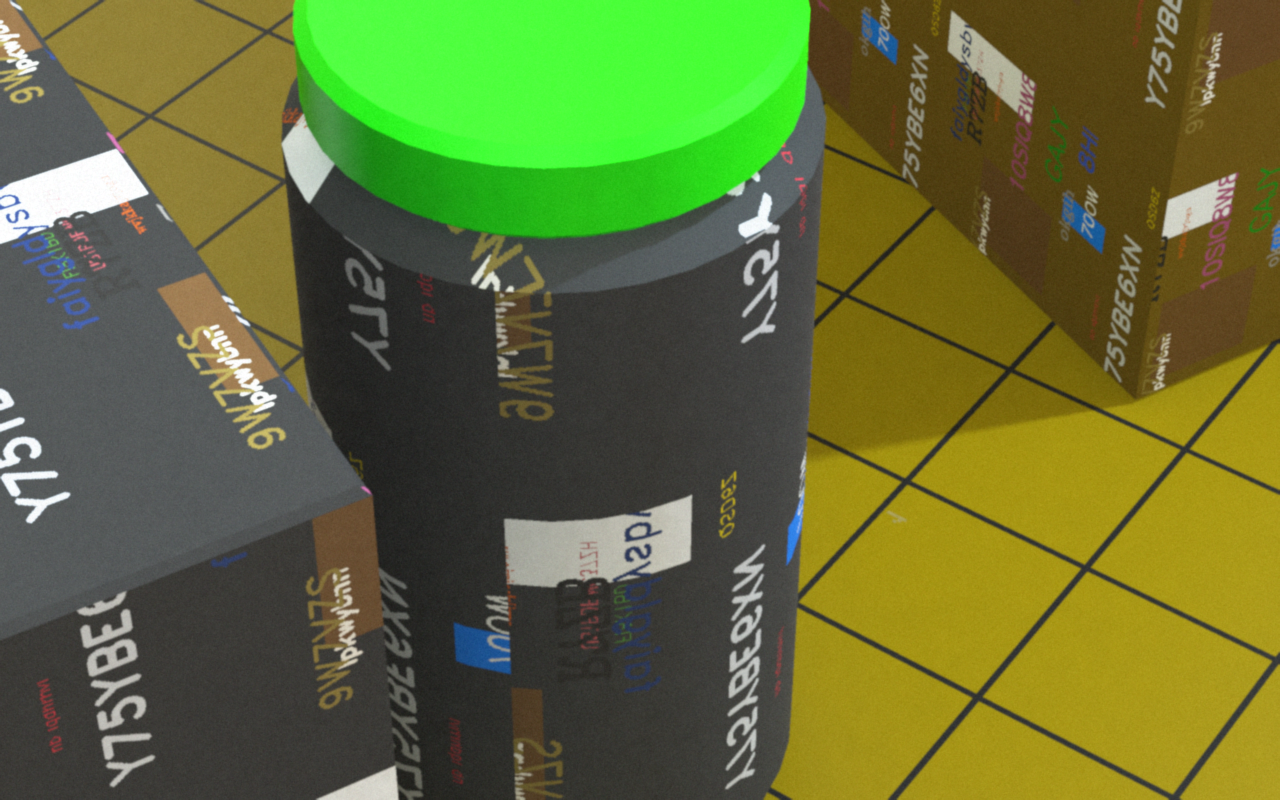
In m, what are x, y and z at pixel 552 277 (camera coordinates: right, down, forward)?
(-0.011, -0.016, 0.367)

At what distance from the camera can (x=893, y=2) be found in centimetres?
57.0

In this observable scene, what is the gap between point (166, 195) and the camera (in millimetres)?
587

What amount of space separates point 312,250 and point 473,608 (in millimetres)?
59

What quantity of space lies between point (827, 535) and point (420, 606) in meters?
0.121

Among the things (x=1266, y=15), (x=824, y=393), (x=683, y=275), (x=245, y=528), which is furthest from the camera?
(x=824, y=393)

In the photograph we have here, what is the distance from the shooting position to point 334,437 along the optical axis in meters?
0.408

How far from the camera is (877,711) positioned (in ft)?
1.595

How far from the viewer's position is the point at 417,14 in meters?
0.377

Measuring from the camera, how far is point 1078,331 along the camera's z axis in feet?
1.809

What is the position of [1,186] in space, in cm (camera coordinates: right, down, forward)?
(-5.6, -1.9, 25.4)

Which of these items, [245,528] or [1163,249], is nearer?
[245,528]

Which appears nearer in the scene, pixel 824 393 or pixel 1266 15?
pixel 1266 15

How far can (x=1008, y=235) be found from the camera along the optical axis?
56.2 cm

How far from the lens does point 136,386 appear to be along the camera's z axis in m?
0.235

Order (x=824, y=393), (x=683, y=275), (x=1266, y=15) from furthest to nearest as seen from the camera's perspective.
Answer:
(x=824, y=393) → (x=1266, y=15) → (x=683, y=275)

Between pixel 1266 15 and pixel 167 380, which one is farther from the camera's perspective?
pixel 1266 15

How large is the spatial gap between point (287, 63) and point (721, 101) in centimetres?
27.3

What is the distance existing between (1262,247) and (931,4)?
8.0cm

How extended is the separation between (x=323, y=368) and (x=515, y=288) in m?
0.045

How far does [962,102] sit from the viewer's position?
56.0 cm

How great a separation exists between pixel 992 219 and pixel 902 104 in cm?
3.3

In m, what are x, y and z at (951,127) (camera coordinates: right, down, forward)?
(0.061, -0.054, 0.567)
